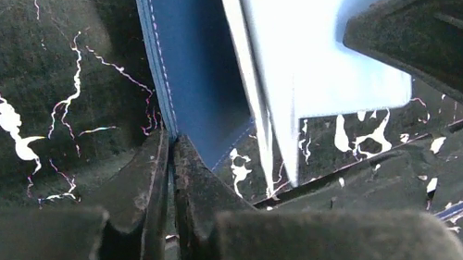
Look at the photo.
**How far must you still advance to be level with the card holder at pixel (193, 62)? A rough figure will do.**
approx. 2 centimetres

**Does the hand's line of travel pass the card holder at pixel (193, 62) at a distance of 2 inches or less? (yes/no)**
yes

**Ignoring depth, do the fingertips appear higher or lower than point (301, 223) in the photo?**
higher

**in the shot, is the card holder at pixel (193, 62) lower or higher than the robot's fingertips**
higher

